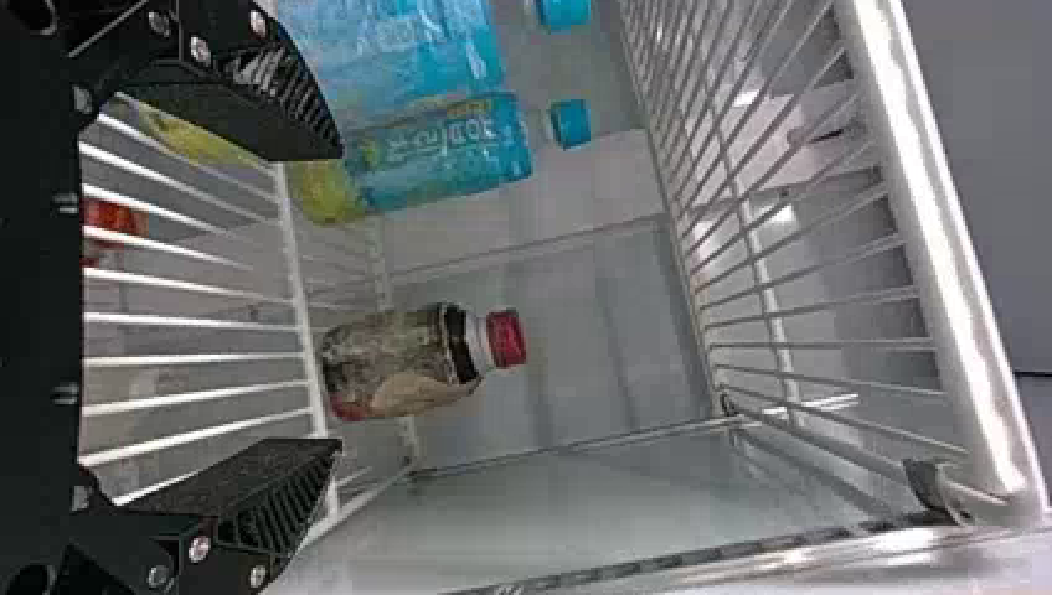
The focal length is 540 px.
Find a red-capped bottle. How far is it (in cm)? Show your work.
Position in the image: (408, 360)
Opposite edges: (323, 378), (523, 338)
Span in the image = sqrt((523 - 323)^2 + (378 - 338)^2) = 204 px
Physical span: about 12.9 cm
Distance = focal length * physical span / span in the image = 540 * 12.9 / 204 = 34.1 cm
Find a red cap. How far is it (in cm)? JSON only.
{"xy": [502, 321], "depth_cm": 34.0}
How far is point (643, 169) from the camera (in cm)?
49.9
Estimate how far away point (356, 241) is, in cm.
47.9
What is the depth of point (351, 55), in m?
0.227
